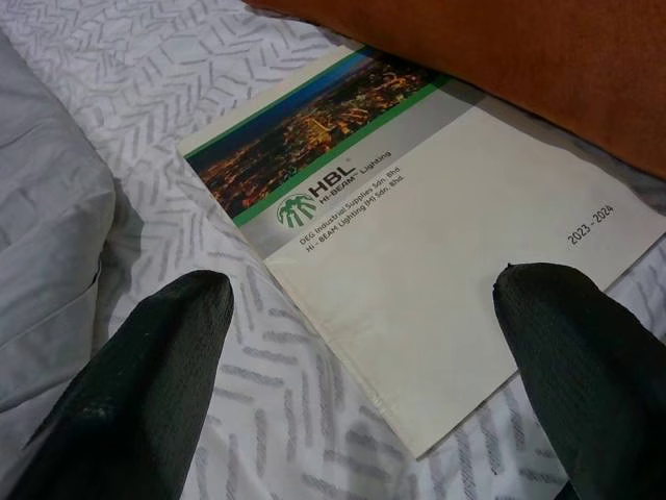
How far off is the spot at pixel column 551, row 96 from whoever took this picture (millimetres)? 253 mm
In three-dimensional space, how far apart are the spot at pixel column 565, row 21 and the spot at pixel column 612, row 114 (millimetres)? 58 mm
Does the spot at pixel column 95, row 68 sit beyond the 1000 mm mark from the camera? no
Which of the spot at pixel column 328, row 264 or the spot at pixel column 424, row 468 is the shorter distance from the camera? the spot at pixel column 424, row 468
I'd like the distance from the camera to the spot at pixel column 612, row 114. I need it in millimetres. 233 mm
